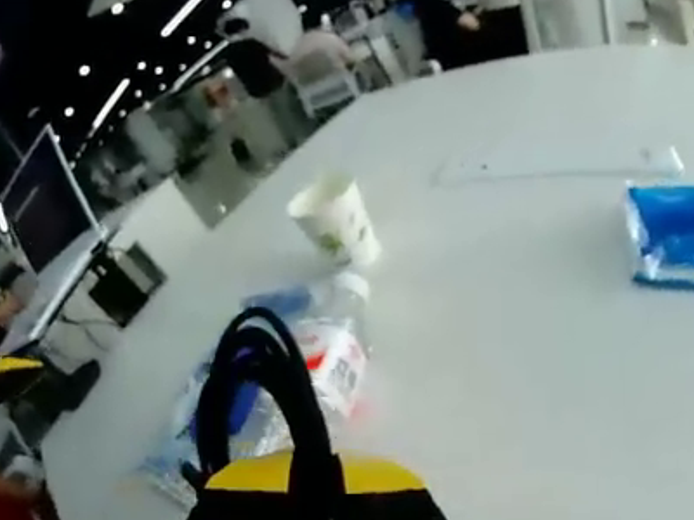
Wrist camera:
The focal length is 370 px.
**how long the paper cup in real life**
I make the paper cup about 3.8 in.

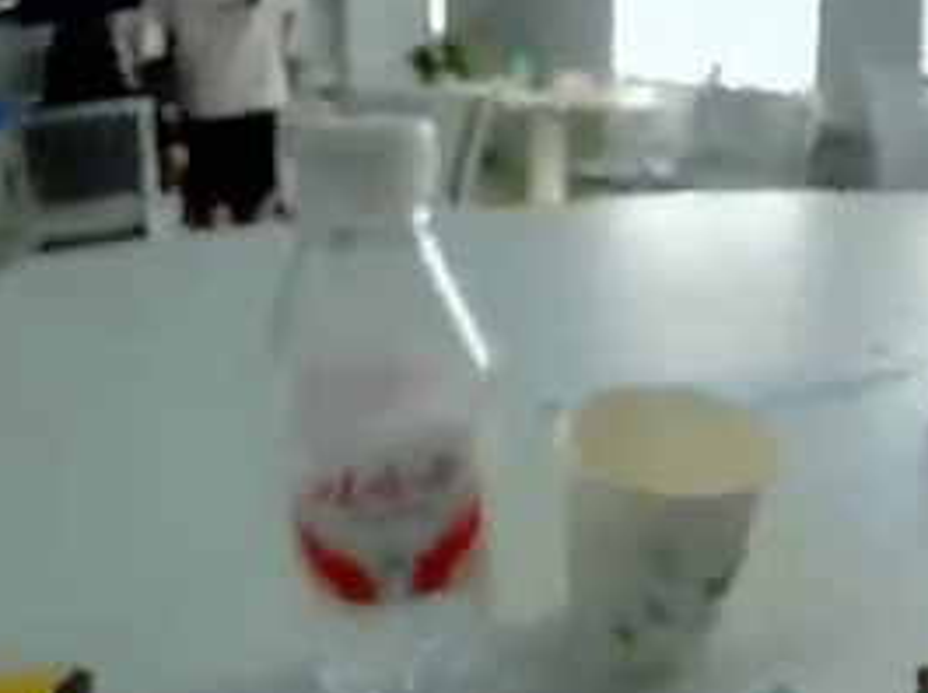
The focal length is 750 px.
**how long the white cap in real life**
I make the white cap about 1.2 in.

